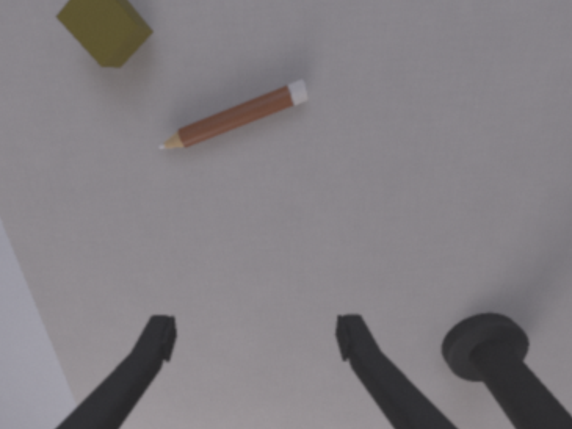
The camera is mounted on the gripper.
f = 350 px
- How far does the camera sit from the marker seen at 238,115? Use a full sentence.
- The marker seen at 238,115 has a depth from the camera of 30.4 cm.
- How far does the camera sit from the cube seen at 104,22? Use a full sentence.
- The cube seen at 104,22 has a depth from the camera of 25.3 cm.
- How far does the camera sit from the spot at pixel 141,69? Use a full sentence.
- The spot at pixel 141,69 has a depth from the camera of 30.2 cm.
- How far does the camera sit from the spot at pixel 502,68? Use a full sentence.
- The spot at pixel 502,68 has a depth from the camera of 32.3 cm.
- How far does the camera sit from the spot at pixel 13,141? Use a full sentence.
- The spot at pixel 13,141 has a depth from the camera of 31.4 cm.
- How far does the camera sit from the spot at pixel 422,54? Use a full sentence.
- The spot at pixel 422,54 has a depth from the camera of 31.4 cm.
